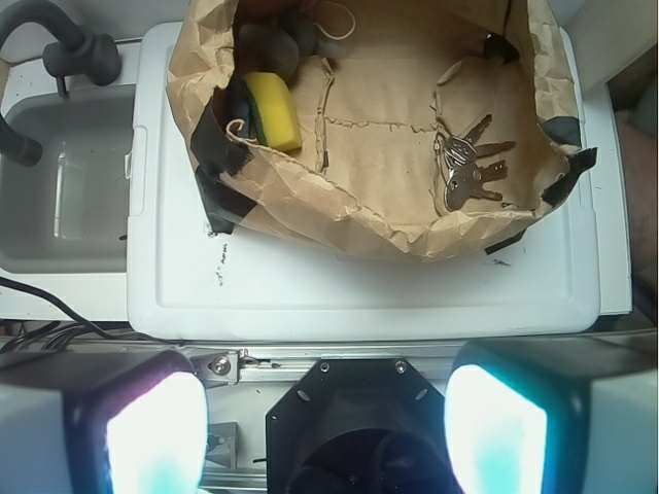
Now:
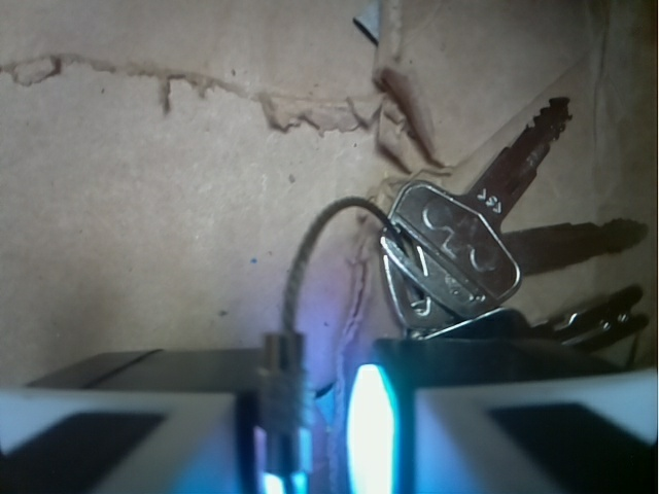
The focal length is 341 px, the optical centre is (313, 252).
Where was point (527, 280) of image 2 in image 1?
[479, 160]
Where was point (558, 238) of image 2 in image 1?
[487, 149]
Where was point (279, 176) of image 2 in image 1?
[416, 143]
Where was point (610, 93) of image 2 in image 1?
[499, 110]
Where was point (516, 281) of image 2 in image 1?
[477, 156]
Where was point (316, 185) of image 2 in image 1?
[425, 143]
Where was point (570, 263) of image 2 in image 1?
[492, 155]
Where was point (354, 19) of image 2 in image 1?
[429, 105]
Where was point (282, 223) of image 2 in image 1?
[418, 152]
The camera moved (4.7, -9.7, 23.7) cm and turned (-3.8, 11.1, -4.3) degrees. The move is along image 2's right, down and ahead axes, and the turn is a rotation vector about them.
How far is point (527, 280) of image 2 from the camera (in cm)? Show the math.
In image 1: (479, 160)
Lens distortion: too large to triangulate
Depth by eye ≈ 7.1 cm
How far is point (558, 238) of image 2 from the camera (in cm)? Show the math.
In image 1: (487, 149)
Lens distortion: too large to triangulate
Depth by eye ≈ 7.2 cm
